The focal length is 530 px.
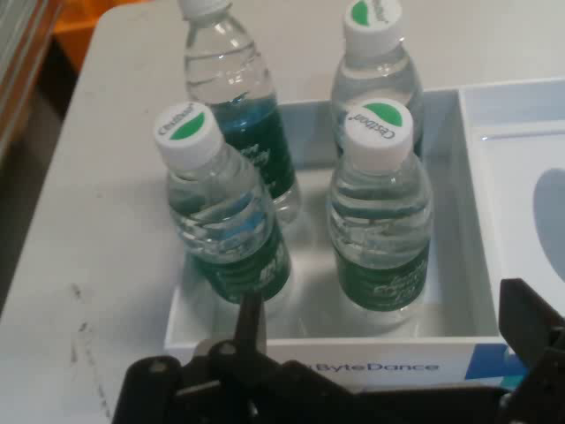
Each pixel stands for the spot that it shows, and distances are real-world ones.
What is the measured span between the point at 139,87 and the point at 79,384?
31.1 centimetres

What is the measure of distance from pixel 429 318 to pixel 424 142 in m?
0.147

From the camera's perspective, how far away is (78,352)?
16.19 inches

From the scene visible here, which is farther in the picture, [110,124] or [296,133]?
[110,124]

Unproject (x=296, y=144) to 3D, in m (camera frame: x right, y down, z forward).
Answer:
(0.011, -0.057, 0.451)

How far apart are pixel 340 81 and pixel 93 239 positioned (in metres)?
0.267

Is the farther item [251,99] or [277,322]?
[277,322]

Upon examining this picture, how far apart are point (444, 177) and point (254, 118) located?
0.178 meters

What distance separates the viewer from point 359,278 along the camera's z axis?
1.045 feet

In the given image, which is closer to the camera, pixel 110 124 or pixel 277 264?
pixel 277 264

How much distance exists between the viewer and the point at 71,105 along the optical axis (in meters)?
0.569

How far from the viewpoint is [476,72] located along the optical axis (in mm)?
509

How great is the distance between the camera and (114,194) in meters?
0.493

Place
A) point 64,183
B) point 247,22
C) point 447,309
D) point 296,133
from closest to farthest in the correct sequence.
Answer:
1. point 447,309
2. point 296,133
3. point 64,183
4. point 247,22

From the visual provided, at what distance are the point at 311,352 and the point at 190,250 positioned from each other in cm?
9.4

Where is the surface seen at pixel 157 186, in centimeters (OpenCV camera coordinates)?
(-11.5, -2.2, 49.0)

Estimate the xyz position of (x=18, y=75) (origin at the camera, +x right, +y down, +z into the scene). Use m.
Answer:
(-0.298, -0.154, 0.609)

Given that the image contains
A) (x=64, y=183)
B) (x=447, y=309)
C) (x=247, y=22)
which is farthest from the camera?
(x=247, y=22)

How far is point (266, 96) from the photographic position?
363 millimetres

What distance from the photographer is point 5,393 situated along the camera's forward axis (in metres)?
0.402

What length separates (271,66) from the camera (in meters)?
0.558

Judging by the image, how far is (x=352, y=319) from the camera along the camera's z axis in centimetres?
39.1

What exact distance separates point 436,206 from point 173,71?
316 millimetres
